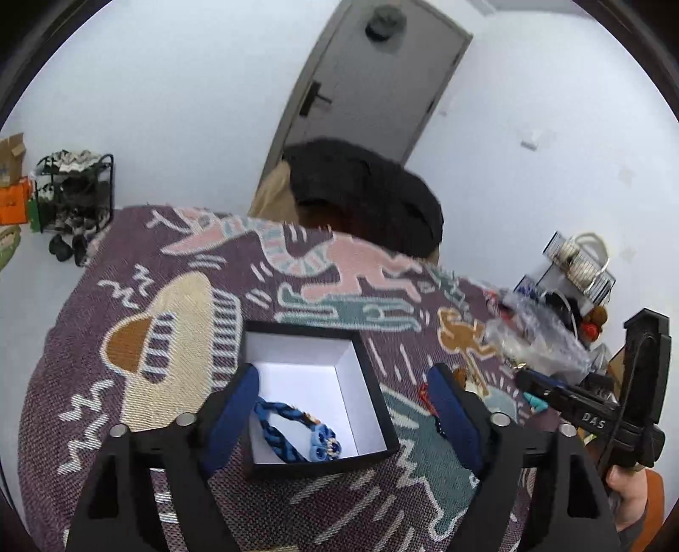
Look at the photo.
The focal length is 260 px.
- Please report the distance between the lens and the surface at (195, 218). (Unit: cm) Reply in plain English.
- The z-distance from the camera to the surface at (195, 218) is 34.2cm.
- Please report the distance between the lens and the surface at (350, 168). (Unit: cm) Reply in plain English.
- The z-distance from the camera to the surface at (350, 168) is 58.7cm.
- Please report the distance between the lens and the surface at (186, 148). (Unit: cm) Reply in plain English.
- The z-distance from the camera to the surface at (186, 148) is 117.2cm.
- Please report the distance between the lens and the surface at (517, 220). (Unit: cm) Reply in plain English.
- The z-distance from the camera to the surface at (517, 220) is 90.5cm.
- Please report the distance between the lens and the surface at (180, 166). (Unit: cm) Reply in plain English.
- The z-distance from the camera to the surface at (180, 166) is 123.1cm.
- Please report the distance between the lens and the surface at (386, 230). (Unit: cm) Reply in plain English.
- The z-distance from the camera to the surface at (386, 230) is 65.3cm.
